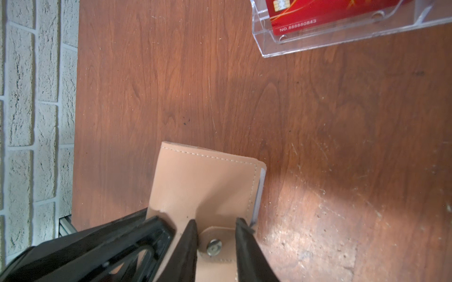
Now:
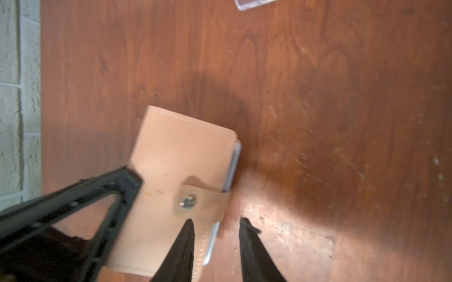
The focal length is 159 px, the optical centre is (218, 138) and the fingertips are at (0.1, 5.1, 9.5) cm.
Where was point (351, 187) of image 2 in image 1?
[368, 224]
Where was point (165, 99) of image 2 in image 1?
[193, 127]
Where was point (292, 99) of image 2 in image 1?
[312, 139]
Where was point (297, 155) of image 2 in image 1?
[317, 190]
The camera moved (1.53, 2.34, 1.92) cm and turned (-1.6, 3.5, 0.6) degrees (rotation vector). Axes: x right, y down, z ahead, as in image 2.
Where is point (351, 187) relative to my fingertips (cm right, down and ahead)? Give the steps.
Same point in image 1: (368, 224)
Lens distortion: small, but non-square pixels can throw off triangulation
Depth by eye ~ 10.3 cm
Right of the camera ~ 8.6 cm
Down from the camera ~ 3.0 cm
Offset = (right, down, depth) - fingertips = (8.6, 3.0, 10.3) - (0.1, 5.1, 9.5) = (8.5, -2.1, 0.8) cm
Between the fingers? no
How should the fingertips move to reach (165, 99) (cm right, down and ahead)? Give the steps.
Same point in image 1: (193, 127)
Lens distortion: small
Without the rotation = (193, 127) rotated by (1.6, -3.5, -0.6) degrees = (183, 123)
Shift in y = 123 - 99 = 24 px
Pixels from centre = 123 - 138 = -15 px
Depth = (focal length * move down - pixels from centre * move ahead) / shift = (159 * 2.34 - (-15) * 1.92) / 24 = (372.06 - (-28.8)) / 24 = 400.86 / 24 = 16.7 cm
Right of the camera ~ -5.6 cm
Down from the camera ~ -3.9 cm
Offset = (right, down, depth) - fingertips = (-5.6, -3.9, 16.7) - (0.1, 5.1, 9.5) = (-5.7, -9.0, 7.2) cm
Between the fingers? no
